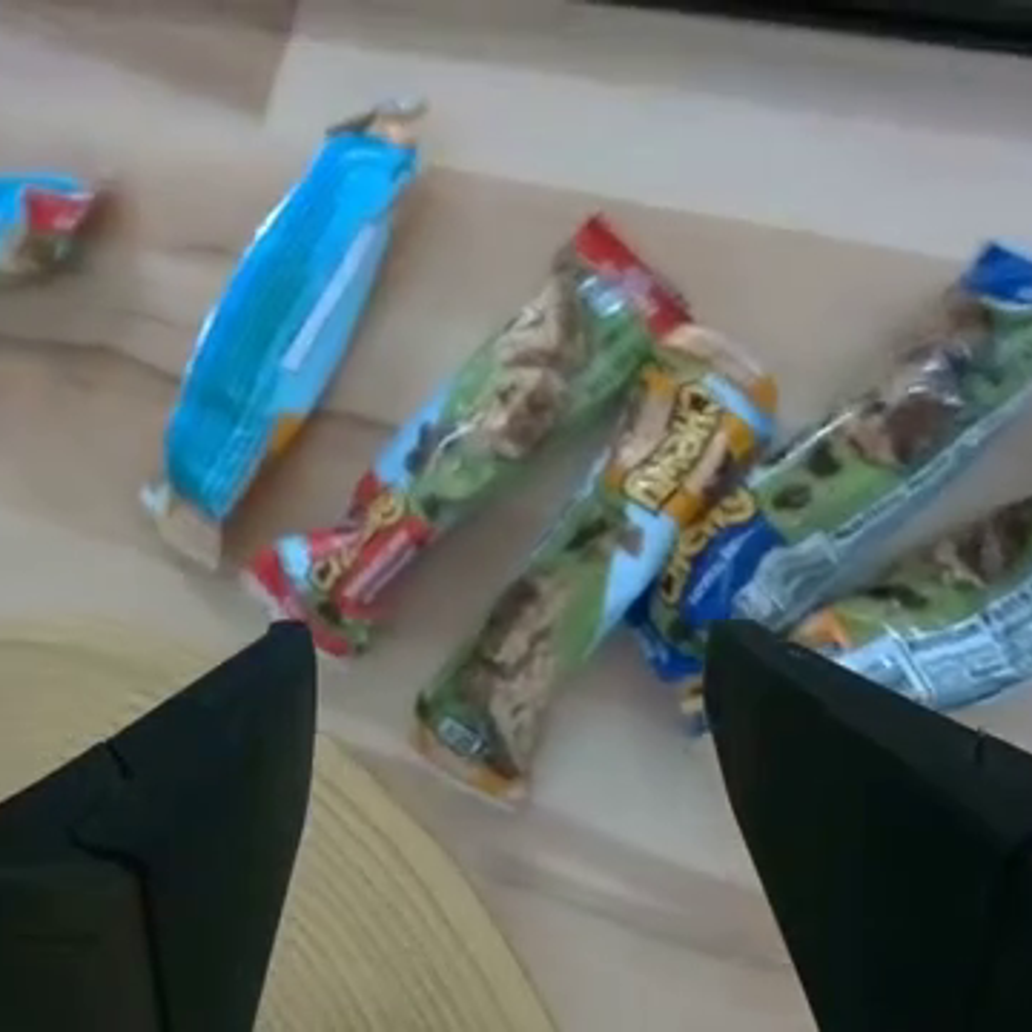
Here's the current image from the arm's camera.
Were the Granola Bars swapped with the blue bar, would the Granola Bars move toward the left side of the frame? yes
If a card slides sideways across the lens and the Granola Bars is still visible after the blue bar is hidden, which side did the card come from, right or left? left
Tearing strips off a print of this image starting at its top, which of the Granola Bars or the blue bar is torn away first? the blue bar
